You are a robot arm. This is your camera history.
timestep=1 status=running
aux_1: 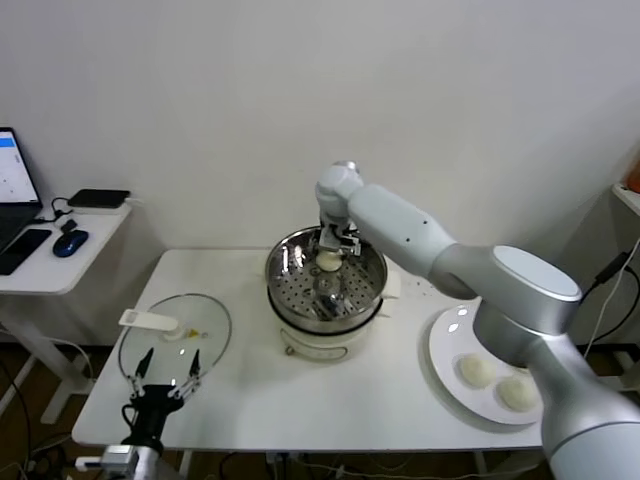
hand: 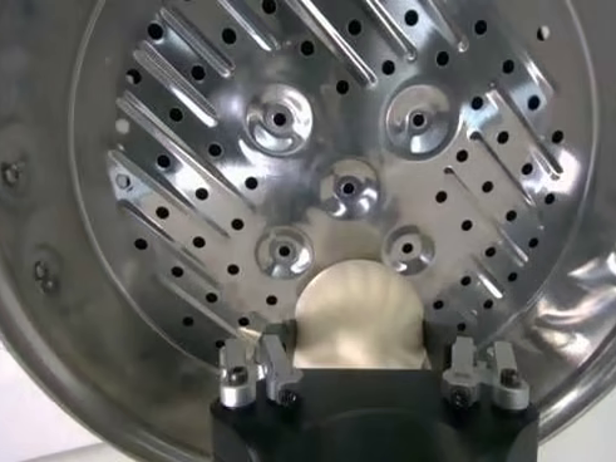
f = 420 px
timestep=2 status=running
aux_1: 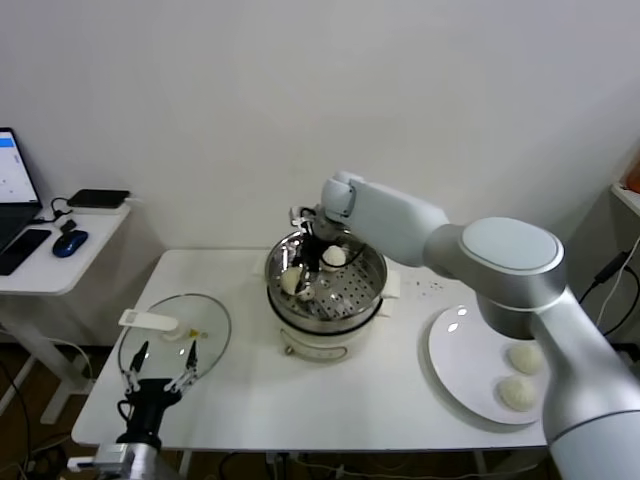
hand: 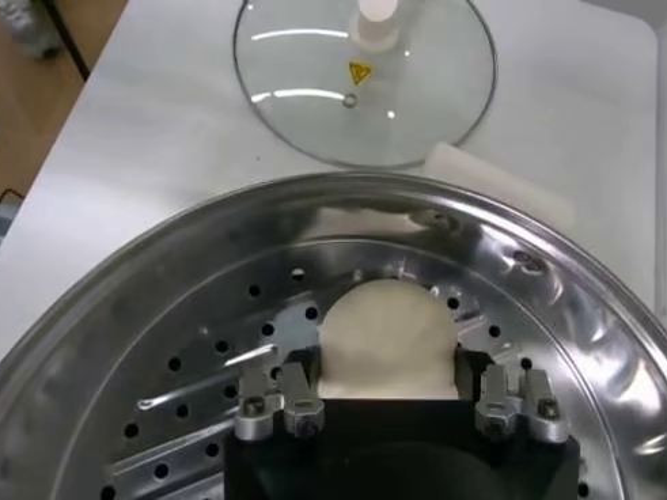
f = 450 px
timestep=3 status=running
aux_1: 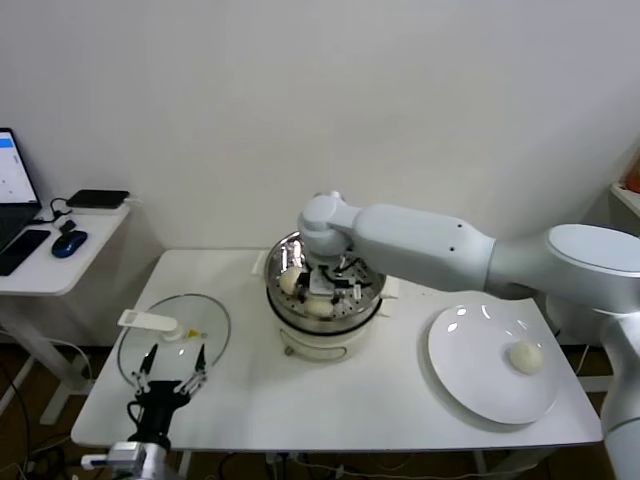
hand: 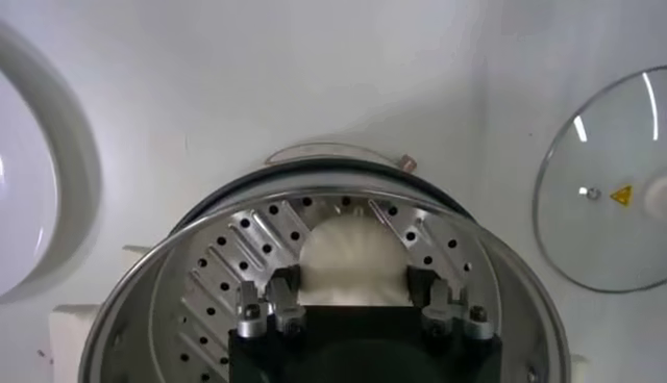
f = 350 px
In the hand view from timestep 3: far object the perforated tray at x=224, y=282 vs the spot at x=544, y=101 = the spot at x=544, y=101
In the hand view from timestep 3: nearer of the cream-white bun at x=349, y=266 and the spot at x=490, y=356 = the spot at x=490, y=356
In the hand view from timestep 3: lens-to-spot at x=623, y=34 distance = 379 mm
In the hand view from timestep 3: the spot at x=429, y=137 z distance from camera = 390 mm
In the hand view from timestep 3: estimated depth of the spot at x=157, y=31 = 337 mm
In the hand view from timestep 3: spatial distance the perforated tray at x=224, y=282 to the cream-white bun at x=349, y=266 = 100 mm
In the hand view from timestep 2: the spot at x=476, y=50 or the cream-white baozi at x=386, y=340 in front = the cream-white baozi at x=386, y=340
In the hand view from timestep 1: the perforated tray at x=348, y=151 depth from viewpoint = 220 mm
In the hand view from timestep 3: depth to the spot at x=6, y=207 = 366 mm
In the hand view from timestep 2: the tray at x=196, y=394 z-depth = 228 mm
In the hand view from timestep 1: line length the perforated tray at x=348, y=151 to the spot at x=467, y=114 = 65 mm
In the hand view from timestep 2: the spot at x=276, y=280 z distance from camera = 245 mm
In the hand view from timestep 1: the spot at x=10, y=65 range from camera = 157 mm
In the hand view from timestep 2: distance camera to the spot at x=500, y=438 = 146 mm
